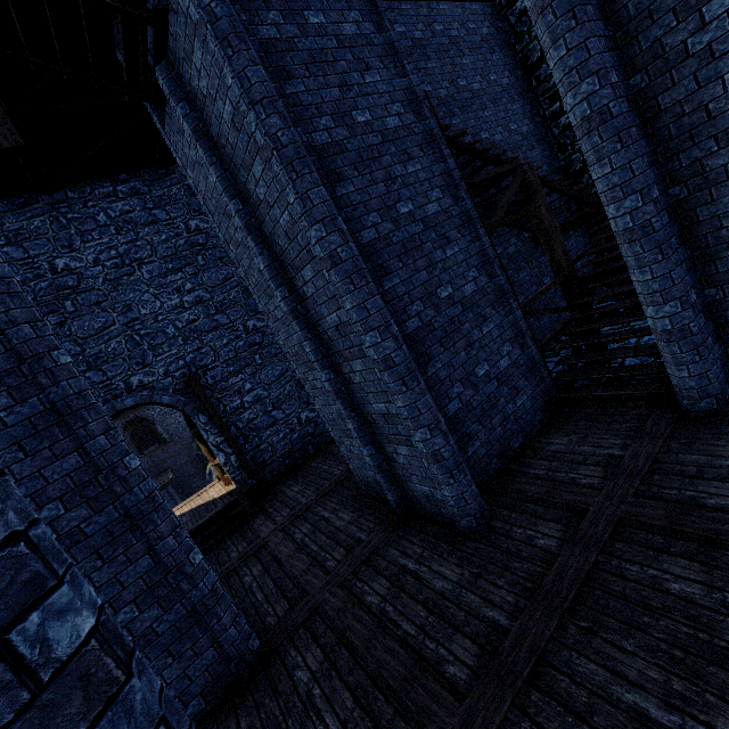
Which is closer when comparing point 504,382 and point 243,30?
point 243,30

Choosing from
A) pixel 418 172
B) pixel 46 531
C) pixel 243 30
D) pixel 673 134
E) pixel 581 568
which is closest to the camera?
pixel 46 531

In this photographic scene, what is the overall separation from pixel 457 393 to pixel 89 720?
548 centimetres

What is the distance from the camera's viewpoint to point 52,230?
30.8ft

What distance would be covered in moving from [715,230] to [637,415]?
111 inches

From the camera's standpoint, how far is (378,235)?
5.55 m

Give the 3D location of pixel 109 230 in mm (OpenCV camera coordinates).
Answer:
(-6984, -3672, 10000)

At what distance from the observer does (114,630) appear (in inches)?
49.2

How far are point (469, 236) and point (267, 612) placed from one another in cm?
722

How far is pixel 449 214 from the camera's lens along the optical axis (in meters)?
6.36

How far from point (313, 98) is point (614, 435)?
680cm

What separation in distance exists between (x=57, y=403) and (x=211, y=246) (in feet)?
27.2

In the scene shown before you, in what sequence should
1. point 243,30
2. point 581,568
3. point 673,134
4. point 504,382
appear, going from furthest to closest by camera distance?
point 504,382 → point 673,134 → point 243,30 → point 581,568

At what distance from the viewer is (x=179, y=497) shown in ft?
122

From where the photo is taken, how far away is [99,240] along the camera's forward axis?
9859mm

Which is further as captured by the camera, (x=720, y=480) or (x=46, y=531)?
(x=720, y=480)

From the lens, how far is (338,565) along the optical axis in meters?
6.07

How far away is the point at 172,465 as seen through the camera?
3812 cm

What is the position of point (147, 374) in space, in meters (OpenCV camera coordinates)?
(-5.99, 0.27, 10.06)

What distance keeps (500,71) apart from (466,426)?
446 inches

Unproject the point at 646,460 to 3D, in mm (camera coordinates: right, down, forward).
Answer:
(3780, 1290, 4887)

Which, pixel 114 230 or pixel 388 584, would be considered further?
pixel 114 230

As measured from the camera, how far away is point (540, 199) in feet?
25.9
